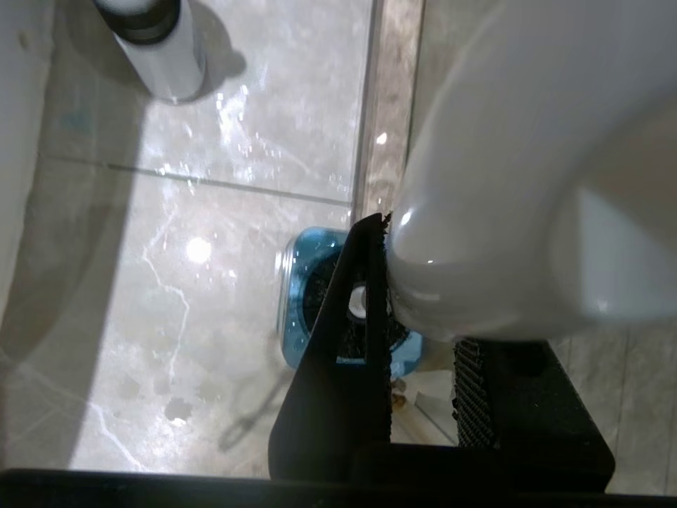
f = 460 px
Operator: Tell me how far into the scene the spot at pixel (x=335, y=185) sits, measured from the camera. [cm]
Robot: 49.6 cm.
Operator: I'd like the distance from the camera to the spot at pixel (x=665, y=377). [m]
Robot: 0.542 m.
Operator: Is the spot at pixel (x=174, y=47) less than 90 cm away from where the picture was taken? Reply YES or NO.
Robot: YES.
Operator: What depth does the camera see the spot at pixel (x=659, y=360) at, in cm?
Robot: 54.1 cm.
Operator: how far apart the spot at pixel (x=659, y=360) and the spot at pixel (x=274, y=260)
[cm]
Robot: 49.2 cm.
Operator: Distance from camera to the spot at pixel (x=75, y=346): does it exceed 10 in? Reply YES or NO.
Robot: YES.
